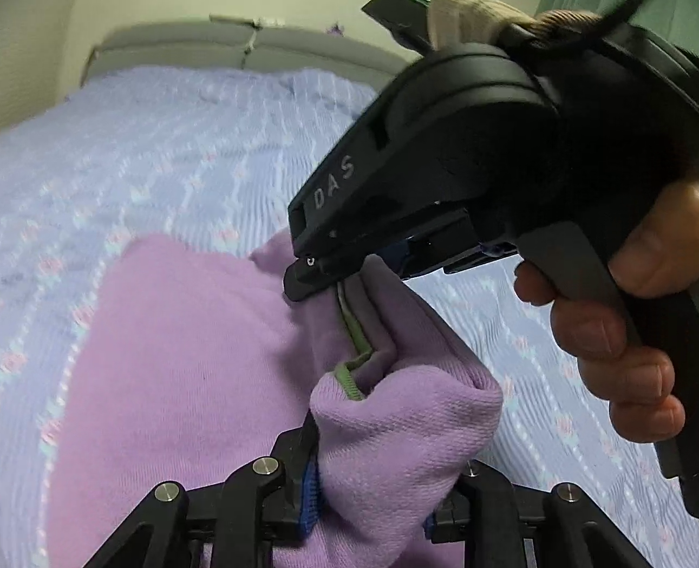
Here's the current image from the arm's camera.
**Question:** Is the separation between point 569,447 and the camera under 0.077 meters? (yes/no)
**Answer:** No

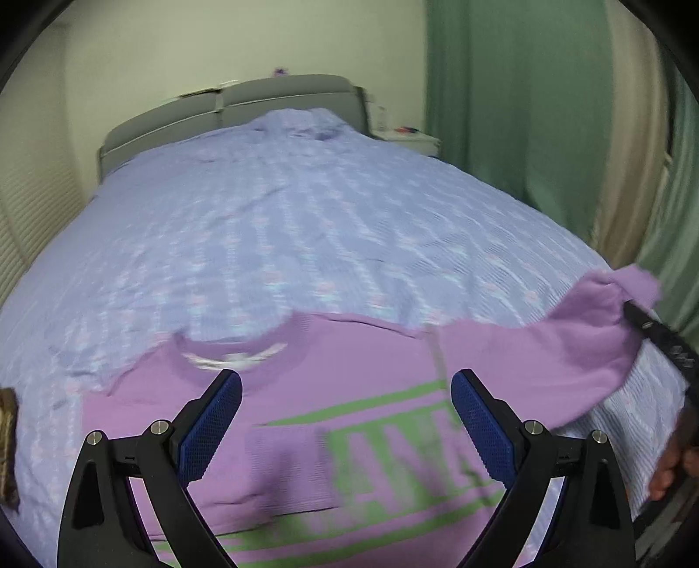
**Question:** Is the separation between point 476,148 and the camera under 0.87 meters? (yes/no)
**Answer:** No

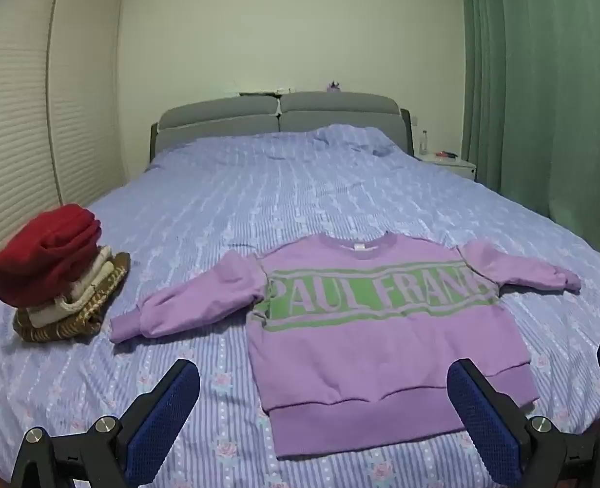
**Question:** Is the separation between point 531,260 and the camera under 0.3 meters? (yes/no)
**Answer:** No

